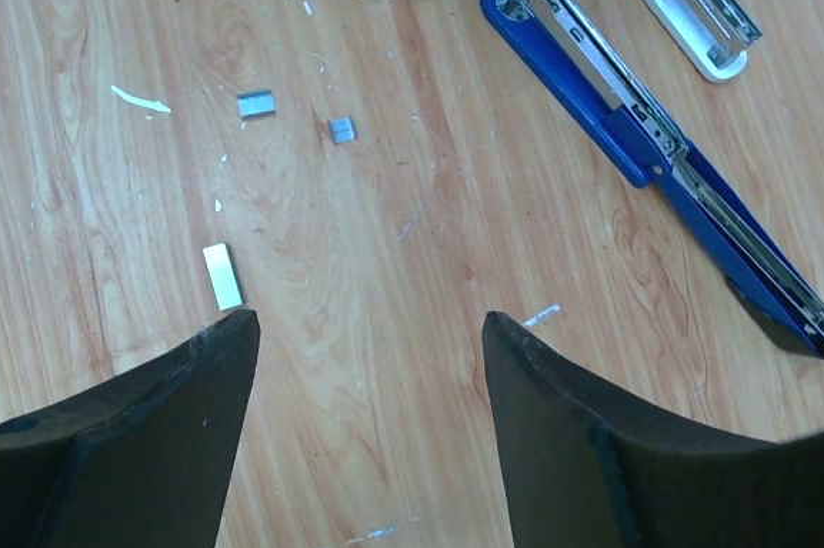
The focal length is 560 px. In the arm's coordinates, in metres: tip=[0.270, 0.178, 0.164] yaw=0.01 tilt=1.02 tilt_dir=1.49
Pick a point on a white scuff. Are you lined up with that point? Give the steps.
White scuff: pixel (126, 96)
Where the gripper would land if lowered straight down: (335, 329)
Offset right in the picture ≈ -0.116 m
Offset up in the picture ≈ 0.124 m
Picture right, in the arm's axes = (cos(yaw), sin(yaw)) = (cos(0.01), sin(0.01)) = (1.000, 0.010)
Picture up, in the arm's axes = (-sin(yaw), cos(yaw)) = (-0.010, 1.000)
Move = offset right × picture right + offset up × picture up = -0.116 × (1.000, 0.010) + 0.124 × (-0.010, 1.000) = (-0.117, 0.123) m
Target = tip + move = (0.270, 0.178) + (-0.117, 0.123) = (0.153, 0.301) m
Length of the move = √((-0.117)² + 0.123²) = 0.170 m
Lined up (within 0.02 m)? 0.170 ≥ 0.02, so no
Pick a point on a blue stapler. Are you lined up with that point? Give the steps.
Blue stapler: pixel (529, 6)
Where the gripper would land if lowered straight down: (335, 329)
Offset right in the picture ≈ 0.104 m
Offset up in the picture ≈ 0.183 m
Picture right, in the arm's axes = (cos(yaw), sin(yaw)) = (cos(0.01), sin(0.01)) = (1.000, 0.010)
Picture up, in the arm's axes = (-sin(yaw), cos(yaw)) = (-0.010, 1.000)
Move = offset right × picture right + offset up × picture up = 0.104 × (1.000, 0.010) + 0.183 × (-0.010, 1.000) = (0.102, 0.184) m
Target = tip + move = (0.270, 0.178) + (0.102, 0.184) = (0.372, 0.362) m
Length of the move = √(0.102² + 0.184²) = 0.210 m
Lined up (within 0.02 m)? 0.210 ≥ 0.02, so no
